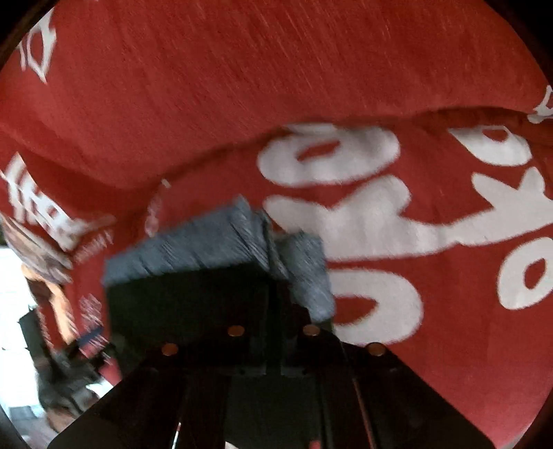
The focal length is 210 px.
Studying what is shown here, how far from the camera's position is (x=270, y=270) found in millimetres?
130

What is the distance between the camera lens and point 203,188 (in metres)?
0.246

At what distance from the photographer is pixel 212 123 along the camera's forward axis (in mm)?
152

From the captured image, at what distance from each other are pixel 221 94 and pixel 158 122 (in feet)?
0.200

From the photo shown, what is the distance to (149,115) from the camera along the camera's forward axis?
127 millimetres

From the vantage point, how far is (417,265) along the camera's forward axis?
0.134 meters

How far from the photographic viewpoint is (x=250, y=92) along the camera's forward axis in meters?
0.118

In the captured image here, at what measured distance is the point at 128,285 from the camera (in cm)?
18.3

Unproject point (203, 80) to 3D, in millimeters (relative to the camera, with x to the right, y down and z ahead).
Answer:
(-43, -98, 103)

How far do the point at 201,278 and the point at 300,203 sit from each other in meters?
0.105

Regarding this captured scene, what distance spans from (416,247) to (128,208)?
39.1 centimetres

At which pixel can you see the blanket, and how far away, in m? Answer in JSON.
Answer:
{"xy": [346, 86], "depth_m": 0.107}

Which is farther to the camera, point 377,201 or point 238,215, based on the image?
point 377,201

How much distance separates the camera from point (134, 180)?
0.235 metres

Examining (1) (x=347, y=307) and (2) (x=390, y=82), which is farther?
(1) (x=347, y=307)

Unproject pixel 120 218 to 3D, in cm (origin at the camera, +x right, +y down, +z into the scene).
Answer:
(-31.9, -3.7, 36.5)

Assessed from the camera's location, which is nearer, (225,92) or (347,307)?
(225,92)

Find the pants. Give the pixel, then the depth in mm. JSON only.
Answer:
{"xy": [190, 304], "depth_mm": 147}

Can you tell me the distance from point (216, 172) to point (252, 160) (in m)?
0.050
